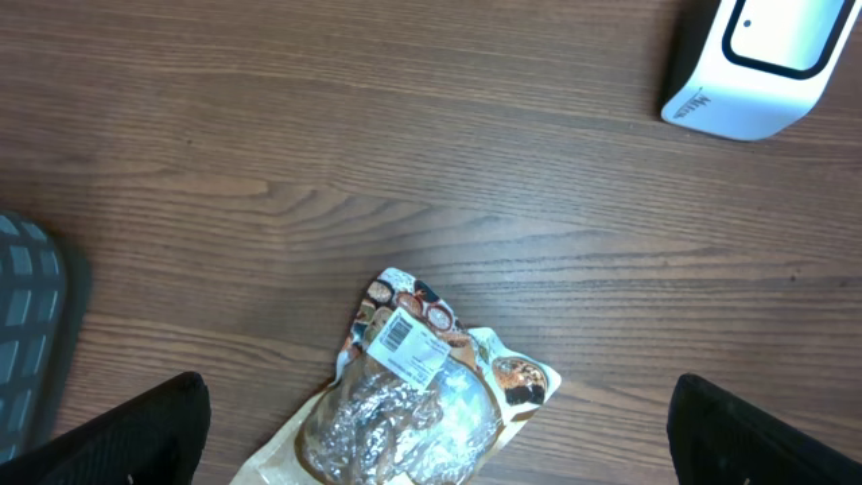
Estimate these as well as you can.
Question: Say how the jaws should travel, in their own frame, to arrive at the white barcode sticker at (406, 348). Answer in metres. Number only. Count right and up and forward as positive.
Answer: (-0.020, -0.128, 0.172)

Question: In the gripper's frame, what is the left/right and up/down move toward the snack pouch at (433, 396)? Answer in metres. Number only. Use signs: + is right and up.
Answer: (-0.001, -0.155)

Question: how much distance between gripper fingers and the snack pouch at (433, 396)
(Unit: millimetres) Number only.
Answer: 218

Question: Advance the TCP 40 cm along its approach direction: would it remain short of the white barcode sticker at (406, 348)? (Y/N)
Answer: N

